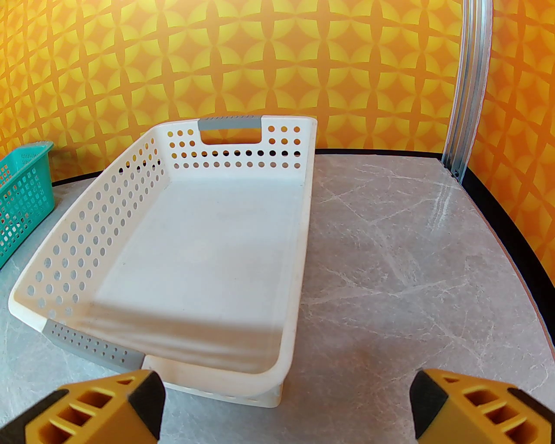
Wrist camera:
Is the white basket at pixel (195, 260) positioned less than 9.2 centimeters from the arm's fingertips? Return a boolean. False
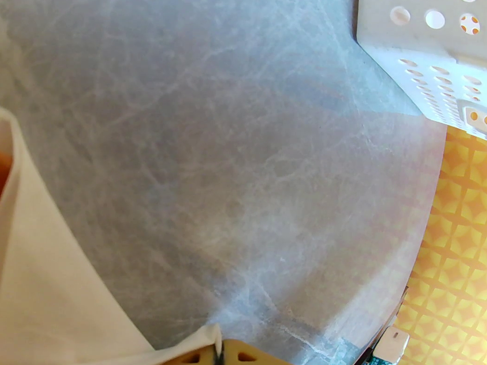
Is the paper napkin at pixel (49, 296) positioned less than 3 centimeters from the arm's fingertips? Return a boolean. False
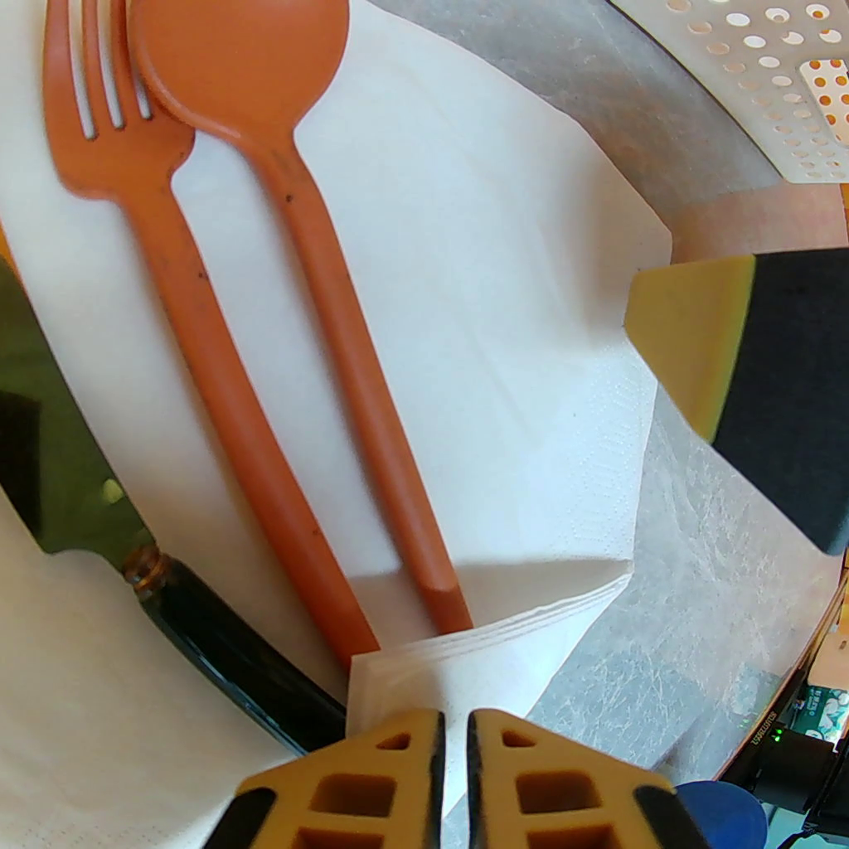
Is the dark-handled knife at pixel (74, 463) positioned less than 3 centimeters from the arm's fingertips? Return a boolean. False
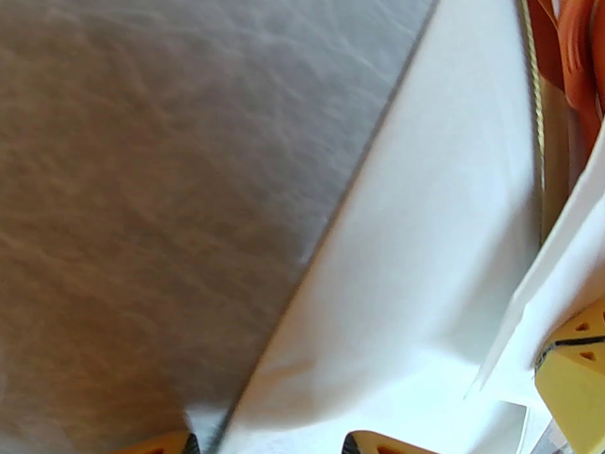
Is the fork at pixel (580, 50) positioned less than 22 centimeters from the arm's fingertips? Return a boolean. True
